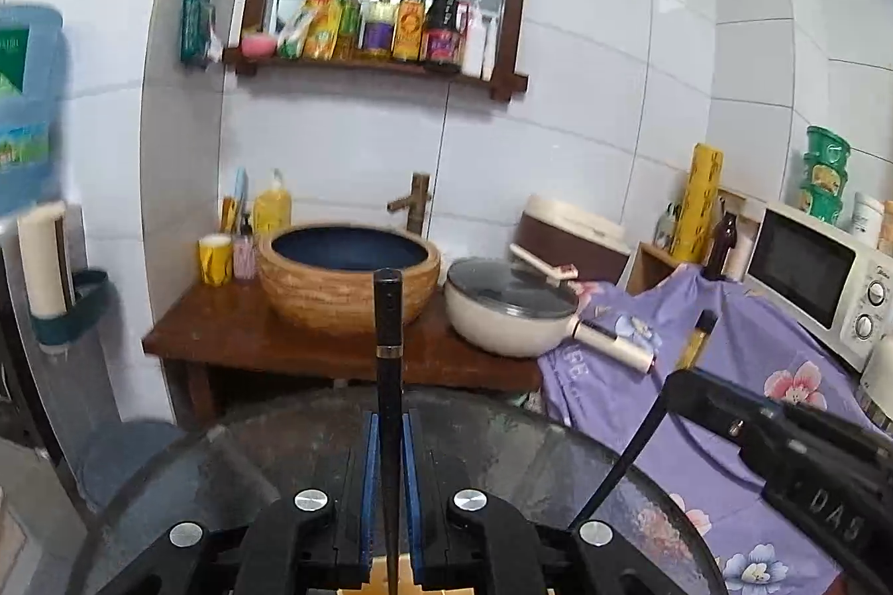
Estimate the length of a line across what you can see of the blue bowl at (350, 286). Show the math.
Physical size ~ 35.5 cm
Opposite edges: (258, 279), (438, 279)
Size in pixels = 438 - 258 = 180 px
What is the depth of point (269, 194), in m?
0.971
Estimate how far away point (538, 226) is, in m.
0.904
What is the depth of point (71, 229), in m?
0.609
